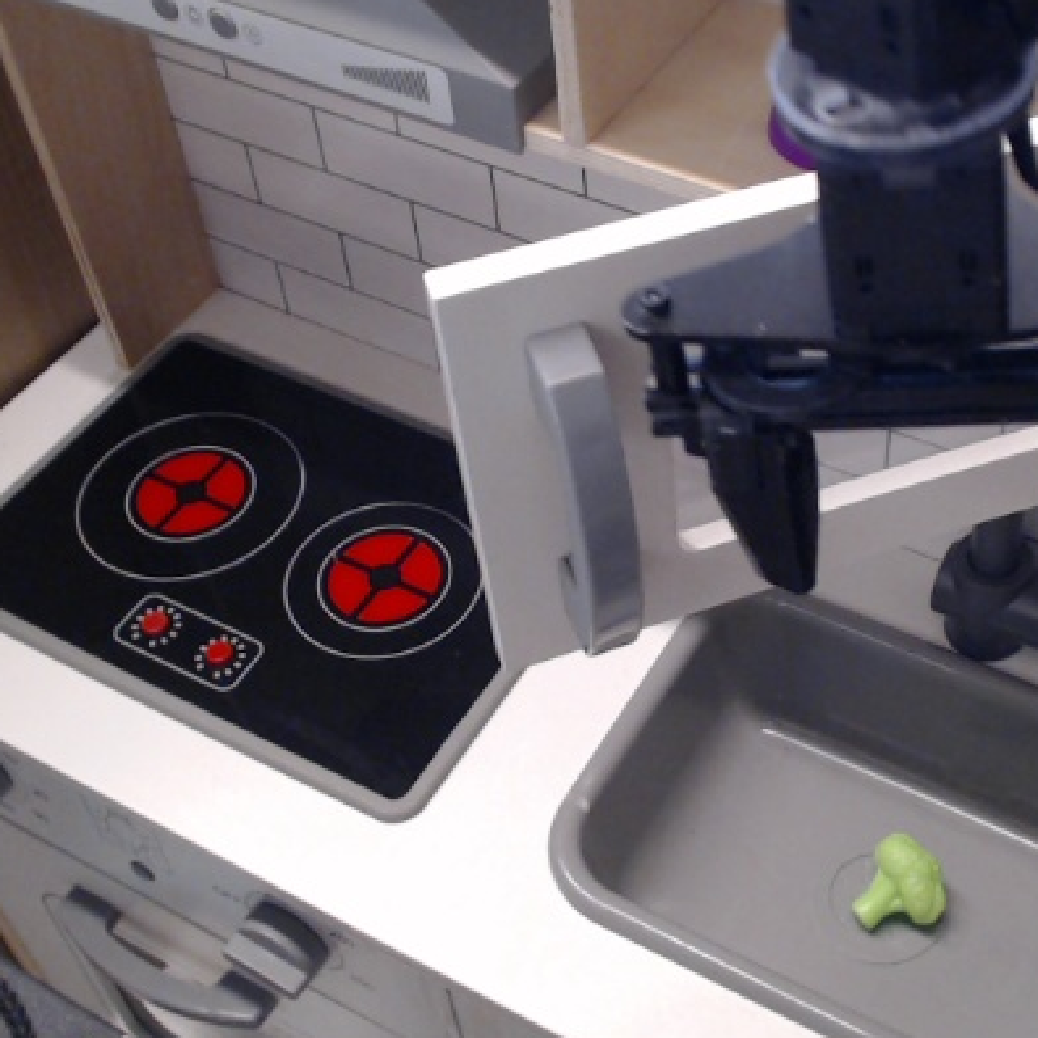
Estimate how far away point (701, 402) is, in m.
0.280
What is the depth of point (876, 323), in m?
0.260
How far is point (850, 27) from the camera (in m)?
0.224
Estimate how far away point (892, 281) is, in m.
0.254
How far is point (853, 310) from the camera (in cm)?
25.9
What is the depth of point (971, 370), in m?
0.280
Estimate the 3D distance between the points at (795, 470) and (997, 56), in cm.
9.7
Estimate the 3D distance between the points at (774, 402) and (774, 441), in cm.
0.8
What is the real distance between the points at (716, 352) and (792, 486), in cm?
3.0
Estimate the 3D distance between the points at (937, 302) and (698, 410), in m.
0.048
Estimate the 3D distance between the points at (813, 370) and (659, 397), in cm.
2.8
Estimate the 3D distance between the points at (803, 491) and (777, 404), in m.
0.035
